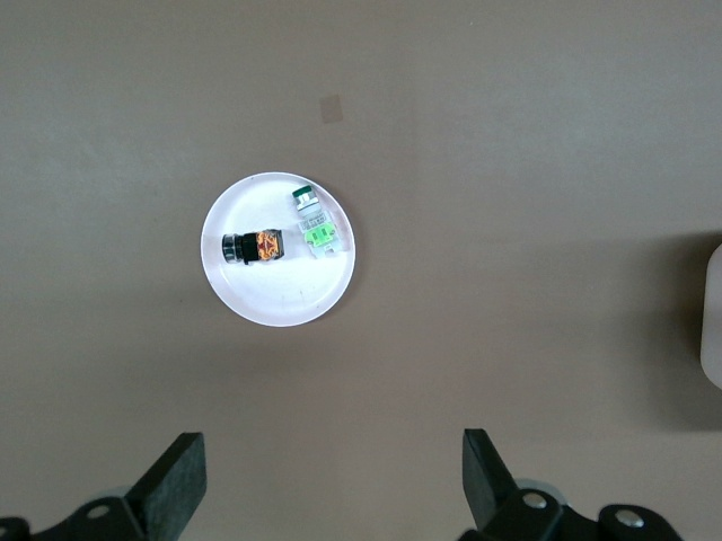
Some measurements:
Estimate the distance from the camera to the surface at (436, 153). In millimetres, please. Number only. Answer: 511
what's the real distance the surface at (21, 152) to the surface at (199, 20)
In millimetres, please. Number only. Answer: 271
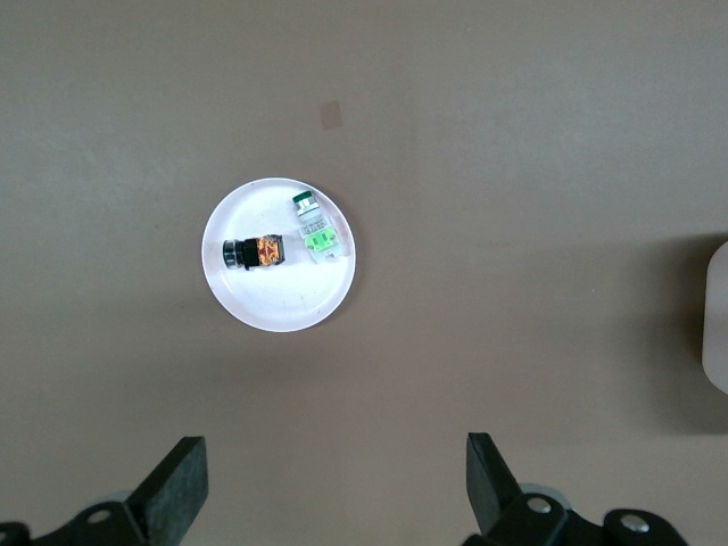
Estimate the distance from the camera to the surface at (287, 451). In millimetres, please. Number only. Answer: 587
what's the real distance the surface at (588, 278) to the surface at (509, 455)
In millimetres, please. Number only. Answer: 251
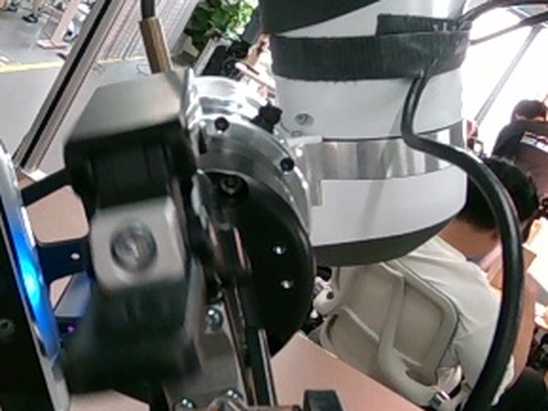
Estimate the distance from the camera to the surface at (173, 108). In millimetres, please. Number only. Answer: 203
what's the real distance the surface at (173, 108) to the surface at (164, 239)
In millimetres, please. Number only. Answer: 38
